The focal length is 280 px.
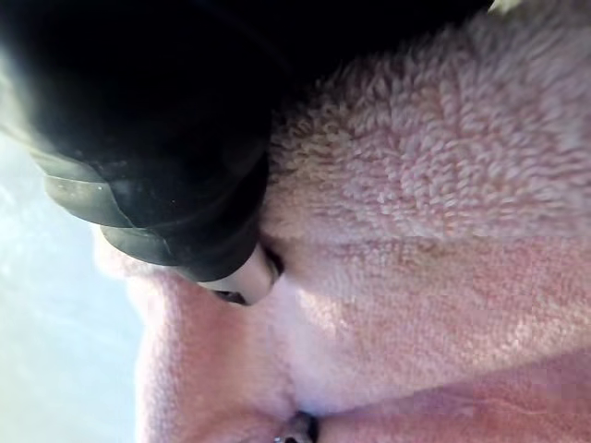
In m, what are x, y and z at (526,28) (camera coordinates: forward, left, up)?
(0.065, -0.057, 0.049)

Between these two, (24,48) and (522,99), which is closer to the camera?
(24,48)

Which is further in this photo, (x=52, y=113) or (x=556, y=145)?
(x=556, y=145)

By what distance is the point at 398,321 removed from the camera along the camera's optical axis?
94 mm

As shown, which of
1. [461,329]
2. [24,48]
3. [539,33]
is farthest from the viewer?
[461,329]

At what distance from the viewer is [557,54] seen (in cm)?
6.5

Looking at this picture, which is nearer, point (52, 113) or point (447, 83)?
point (52, 113)

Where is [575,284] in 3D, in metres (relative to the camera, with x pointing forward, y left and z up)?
(0.082, -0.086, -0.015)

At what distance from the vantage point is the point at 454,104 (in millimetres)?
76

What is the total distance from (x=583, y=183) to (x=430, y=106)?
0.161 feet

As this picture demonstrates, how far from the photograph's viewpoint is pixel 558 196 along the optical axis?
0.08 m

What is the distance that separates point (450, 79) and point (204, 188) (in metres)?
0.07

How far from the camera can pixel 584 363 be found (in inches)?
3.61

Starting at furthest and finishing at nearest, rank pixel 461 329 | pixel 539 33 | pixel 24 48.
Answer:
1. pixel 461 329
2. pixel 539 33
3. pixel 24 48

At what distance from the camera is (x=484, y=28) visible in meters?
0.07

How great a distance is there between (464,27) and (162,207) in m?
0.08

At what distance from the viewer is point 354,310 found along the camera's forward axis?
96 millimetres

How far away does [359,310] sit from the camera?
9.6cm

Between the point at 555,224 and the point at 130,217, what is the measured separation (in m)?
0.12

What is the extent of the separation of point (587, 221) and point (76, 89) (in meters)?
0.13

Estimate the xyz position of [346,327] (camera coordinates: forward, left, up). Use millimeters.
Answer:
(101, -21, -34)

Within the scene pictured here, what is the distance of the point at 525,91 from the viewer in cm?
7.2

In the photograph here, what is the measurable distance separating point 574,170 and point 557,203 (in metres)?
0.01
